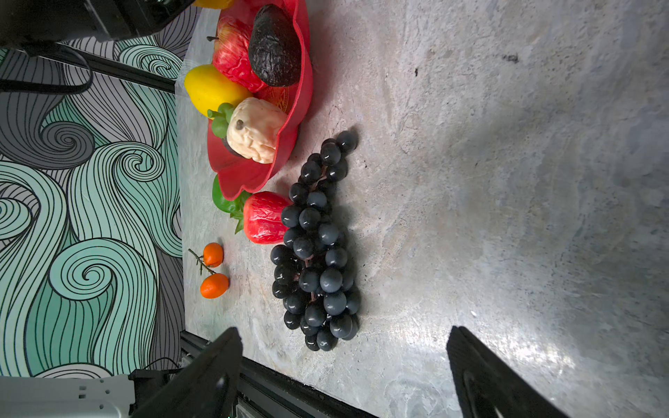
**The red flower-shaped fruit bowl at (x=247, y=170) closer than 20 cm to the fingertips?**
Nope

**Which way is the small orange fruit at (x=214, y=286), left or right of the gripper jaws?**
left

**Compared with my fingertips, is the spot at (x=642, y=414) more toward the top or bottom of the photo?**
Bottom

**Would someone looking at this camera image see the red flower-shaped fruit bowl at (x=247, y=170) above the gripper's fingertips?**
Yep

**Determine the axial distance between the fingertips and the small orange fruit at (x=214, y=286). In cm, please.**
23.9

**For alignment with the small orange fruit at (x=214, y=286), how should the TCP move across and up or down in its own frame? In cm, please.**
left by 21.6 and down by 20.7

